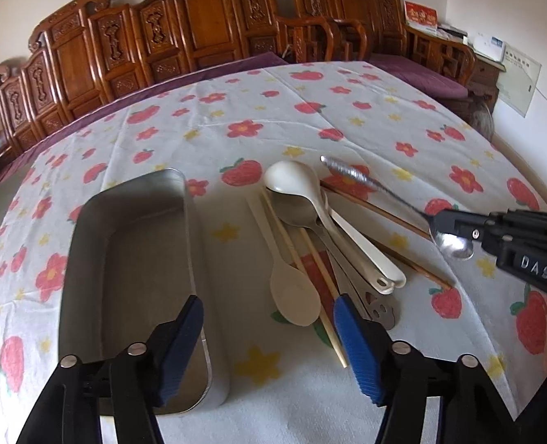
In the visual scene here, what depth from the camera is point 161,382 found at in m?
0.063

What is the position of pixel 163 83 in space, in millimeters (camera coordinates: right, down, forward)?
(-495, -638, 942)

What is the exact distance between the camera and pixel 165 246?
0.233m

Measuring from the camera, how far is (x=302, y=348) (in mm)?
167

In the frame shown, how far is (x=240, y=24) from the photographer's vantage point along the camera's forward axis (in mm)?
936

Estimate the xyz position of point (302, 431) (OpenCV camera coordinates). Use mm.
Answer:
(21, 142, 126)

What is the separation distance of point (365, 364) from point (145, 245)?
0.233 metres

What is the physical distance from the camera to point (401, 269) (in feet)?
0.661

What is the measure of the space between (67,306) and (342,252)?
0.241m

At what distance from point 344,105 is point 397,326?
1.241 ft

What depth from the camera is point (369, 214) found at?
24.3cm

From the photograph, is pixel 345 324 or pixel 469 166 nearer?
pixel 345 324

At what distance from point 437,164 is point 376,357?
32.3cm

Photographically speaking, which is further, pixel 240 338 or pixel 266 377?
pixel 240 338

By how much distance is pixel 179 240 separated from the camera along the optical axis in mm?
237

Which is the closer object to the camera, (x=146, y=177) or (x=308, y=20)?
(x=146, y=177)

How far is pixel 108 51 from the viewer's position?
81.2cm
